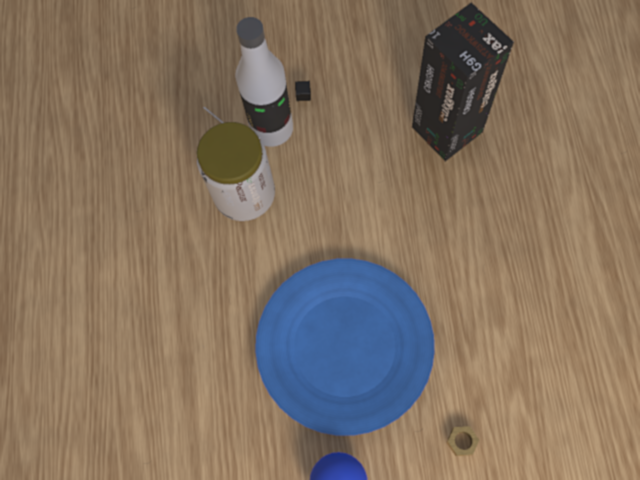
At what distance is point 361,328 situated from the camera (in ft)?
3.082

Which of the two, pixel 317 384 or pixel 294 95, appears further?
pixel 294 95

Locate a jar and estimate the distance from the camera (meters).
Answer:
(236,170), 0.879 meters

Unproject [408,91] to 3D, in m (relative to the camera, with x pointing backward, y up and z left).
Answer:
(-1.053, 0.209, -0.125)

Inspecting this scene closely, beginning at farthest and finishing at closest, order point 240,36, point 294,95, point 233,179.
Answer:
point 294,95 → point 233,179 → point 240,36

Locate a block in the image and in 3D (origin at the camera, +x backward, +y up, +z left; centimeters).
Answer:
(303, 90), at (-103.7, 20.7, 2.3)

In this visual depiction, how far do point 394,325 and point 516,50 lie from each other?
0.441 meters

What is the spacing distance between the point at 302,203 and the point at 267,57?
0.215 m

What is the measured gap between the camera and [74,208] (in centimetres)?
101.6

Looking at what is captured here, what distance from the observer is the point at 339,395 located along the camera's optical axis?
0.913 m

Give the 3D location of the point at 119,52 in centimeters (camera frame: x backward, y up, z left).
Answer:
(-109.6, 27.5, 29.4)

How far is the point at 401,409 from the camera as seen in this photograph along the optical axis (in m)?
0.893

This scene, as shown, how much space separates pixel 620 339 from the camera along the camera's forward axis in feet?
3.033

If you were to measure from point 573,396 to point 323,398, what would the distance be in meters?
0.303

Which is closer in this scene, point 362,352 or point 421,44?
point 362,352

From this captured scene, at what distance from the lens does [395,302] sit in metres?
0.941

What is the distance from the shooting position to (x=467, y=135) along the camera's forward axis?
0.987 m

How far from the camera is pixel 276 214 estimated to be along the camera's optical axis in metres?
1.000

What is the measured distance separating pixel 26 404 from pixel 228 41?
0.571 metres
